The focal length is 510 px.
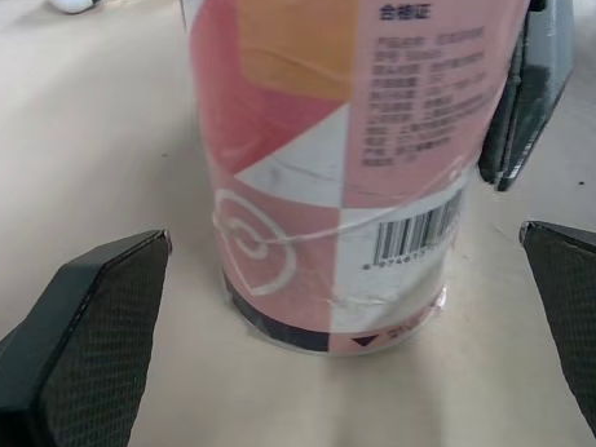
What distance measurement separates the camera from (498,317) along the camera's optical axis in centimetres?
12.9

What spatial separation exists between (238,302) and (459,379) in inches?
2.23

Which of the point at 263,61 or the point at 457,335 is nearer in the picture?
the point at 263,61

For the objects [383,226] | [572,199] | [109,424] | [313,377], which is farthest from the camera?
[572,199]

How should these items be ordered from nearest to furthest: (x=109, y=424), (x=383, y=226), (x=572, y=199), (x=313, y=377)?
(x=109, y=424) < (x=383, y=226) < (x=313, y=377) < (x=572, y=199)

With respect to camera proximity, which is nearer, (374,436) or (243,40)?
(243,40)

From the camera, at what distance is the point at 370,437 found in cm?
11.0

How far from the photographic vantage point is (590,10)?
26.2 centimetres

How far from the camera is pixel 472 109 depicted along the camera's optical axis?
0.08m

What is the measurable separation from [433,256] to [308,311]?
0.03m

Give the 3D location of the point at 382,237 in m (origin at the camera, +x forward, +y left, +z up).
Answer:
(0.098, -0.016, -0.003)

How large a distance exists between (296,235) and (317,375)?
0.04 meters

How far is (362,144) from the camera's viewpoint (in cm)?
8.1

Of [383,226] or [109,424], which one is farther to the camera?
[383,226]

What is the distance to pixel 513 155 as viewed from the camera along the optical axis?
11.0 cm

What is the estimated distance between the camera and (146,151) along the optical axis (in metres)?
0.18

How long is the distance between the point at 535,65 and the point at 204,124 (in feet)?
0.26

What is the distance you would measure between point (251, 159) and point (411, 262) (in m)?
0.04

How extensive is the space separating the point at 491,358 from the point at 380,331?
28 millimetres

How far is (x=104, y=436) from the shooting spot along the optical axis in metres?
0.07

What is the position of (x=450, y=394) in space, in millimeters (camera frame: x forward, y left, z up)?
(116, -35, -39)

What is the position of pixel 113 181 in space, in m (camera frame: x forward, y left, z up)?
(0.172, 0.062, 0.014)

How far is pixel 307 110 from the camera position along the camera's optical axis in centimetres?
7.8
